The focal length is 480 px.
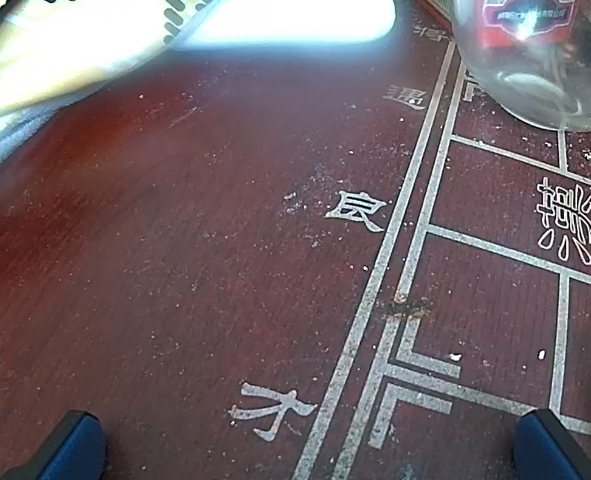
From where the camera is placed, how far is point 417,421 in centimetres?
10.2

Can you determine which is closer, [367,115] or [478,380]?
[478,380]

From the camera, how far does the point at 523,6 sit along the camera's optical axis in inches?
5.21

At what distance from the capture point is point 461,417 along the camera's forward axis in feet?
0.33

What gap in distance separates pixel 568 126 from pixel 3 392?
21.1 cm

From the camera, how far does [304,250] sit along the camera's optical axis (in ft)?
0.44

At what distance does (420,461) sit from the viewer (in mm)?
95

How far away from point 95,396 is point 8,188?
0.327 ft

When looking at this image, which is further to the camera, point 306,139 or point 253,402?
point 306,139

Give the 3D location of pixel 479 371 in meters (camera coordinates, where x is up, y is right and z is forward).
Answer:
(-0.032, 0.046, 0.109)

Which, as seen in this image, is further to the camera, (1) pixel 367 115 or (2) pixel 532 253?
(1) pixel 367 115

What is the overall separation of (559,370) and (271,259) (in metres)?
0.09

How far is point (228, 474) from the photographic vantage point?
0.10 meters

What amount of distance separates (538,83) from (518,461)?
130 millimetres

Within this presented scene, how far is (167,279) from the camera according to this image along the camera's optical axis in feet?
0.43

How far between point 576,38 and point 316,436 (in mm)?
147

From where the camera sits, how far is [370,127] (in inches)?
6.73

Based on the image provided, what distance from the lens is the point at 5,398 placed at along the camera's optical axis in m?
0.11

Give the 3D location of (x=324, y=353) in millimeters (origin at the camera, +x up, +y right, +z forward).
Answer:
(-28, 7, 115)

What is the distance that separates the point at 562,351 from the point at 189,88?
17.1 cm

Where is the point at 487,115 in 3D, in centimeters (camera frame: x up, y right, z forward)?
(5.2, 7.7, 17.7)
